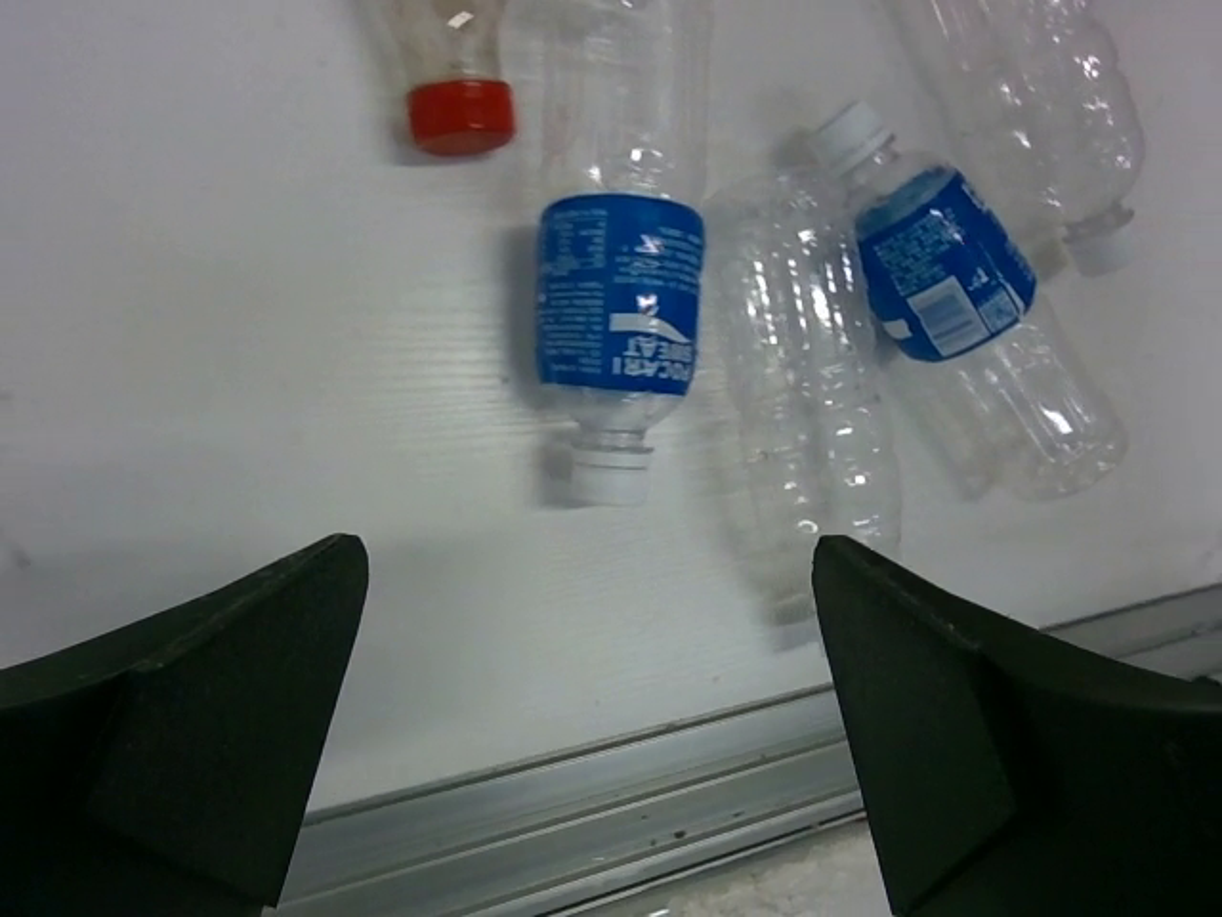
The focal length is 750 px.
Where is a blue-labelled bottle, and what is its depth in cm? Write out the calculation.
Position in the image: (615, 297)
Edges: (538, 250), (702, 254)
Size in pixels = √((702 - 538)² + (254 - 250)²) = 164 px
Physical size ≈ 6.1 cm
Distance from the camera = focal length × physical size / size in pixels = 750 × 6.1 / 164 = 27.9 cm
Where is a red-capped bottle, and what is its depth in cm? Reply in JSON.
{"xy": [459, 115], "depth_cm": 26.7}
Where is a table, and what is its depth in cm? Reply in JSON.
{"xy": [230, 383], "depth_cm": 27.3}
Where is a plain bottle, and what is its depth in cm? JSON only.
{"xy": [814, 402], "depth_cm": 36.0}
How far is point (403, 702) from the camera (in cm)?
30.0
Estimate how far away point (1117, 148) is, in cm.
36.5
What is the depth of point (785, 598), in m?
0.361
